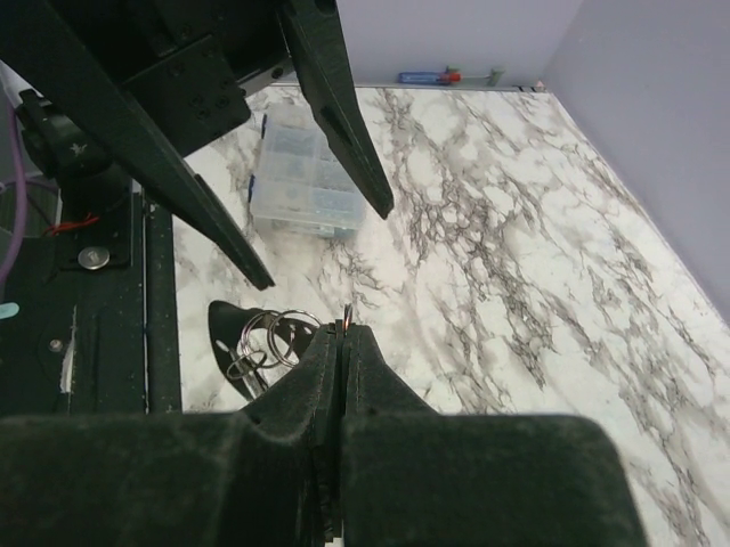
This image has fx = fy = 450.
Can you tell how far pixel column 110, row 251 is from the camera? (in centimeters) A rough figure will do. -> I'd estimate 48 cm.
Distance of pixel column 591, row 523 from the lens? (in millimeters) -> Somewhere near 28 mm.
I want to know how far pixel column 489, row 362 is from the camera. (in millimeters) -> It's about 506 mm away.
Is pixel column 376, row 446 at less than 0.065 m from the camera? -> Yes.
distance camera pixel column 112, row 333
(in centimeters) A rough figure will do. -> Estimated at 44 cm.
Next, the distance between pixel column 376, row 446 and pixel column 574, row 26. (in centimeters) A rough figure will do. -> Looks like 100 cm.
